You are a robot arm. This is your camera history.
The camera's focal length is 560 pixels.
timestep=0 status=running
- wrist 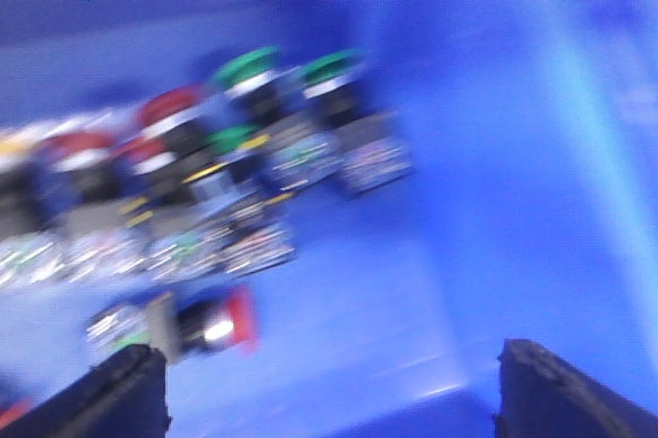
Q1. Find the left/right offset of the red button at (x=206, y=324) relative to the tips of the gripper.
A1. left: 5.9 cm

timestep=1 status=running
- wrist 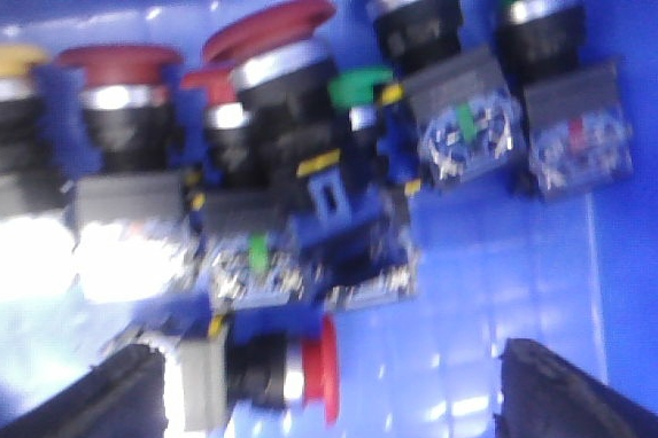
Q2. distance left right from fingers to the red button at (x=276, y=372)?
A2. left: 1.6 cm

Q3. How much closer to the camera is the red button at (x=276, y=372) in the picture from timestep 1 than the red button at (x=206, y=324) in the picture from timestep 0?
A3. 10.3 cm

